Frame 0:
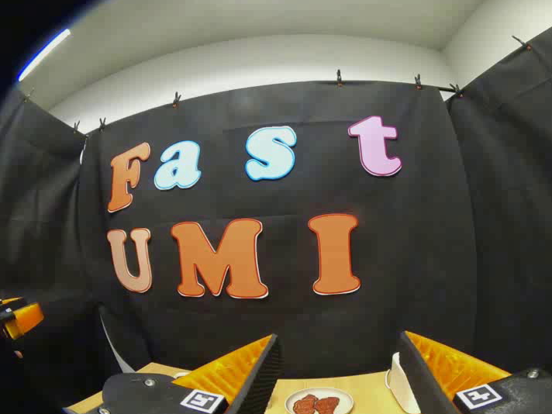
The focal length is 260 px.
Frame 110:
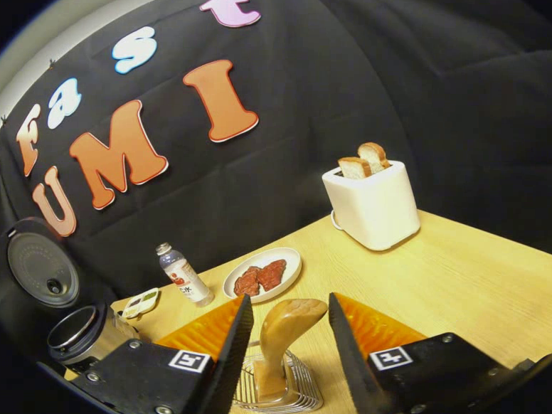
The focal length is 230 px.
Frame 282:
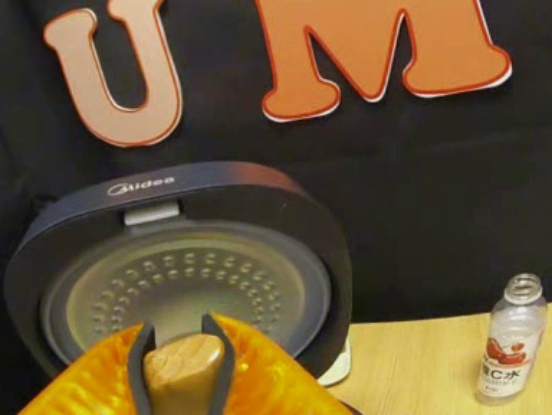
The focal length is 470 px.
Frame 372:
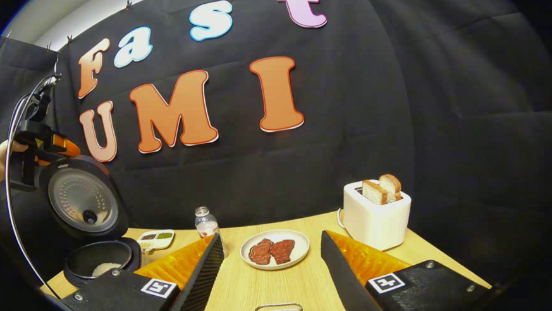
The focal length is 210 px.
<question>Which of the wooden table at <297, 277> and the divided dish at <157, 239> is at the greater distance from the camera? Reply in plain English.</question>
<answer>Probably the divided dish.</answer>
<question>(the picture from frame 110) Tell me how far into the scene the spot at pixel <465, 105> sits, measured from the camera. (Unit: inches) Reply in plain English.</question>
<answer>17.1in, roughly.</answer>
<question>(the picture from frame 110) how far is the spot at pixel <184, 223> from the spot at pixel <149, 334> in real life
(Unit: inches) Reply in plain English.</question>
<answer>I get 16.4in.</answer>
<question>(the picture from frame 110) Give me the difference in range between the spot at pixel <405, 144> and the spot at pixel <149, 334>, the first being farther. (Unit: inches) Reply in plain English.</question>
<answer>12.0in, approximately.</answer>
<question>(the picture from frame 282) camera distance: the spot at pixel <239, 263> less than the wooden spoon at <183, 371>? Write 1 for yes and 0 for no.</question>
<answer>0</answer>
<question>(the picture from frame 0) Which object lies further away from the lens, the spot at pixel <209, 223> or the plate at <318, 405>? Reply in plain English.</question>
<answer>The spot at pixel <209, 223>, by depth.</answer>
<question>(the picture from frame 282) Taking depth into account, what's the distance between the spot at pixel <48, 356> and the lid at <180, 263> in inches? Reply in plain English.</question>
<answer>~4.3in</answer>
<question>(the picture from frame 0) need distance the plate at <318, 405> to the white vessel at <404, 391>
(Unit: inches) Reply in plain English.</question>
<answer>I'd say 10.1in.</answer>
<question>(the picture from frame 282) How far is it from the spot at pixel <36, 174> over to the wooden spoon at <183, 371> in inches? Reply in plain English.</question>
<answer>approx 37.9in</answer>
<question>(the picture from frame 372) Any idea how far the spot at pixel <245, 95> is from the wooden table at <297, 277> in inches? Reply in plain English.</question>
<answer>roughly 26.0in</answer>
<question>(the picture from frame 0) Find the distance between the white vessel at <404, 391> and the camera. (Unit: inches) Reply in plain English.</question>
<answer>Looks like 15.3in.</answer>
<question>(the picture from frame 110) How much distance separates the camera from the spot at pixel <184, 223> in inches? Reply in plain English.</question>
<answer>Maybe 27.8in.</answer>
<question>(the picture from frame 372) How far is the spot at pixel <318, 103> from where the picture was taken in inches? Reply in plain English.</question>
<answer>The spot at pixel <318, 103> sits about 28.0in away.</answer>
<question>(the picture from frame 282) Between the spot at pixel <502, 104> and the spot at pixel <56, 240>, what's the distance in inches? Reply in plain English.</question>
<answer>Approximately 22.7in.</answer>
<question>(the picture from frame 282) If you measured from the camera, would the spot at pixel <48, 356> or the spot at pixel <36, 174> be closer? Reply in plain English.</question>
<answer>The spot at pixel <48, 356>, it seems.</answer>
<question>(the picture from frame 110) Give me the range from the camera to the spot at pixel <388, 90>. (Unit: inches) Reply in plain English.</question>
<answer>It's about 26.0in away.</answer>
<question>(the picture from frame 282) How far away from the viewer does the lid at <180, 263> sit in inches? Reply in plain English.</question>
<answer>Somewhere near 9.6in.</answer>
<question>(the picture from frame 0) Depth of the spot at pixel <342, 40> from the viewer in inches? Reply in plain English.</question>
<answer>Looks like 43.9in.</answer>
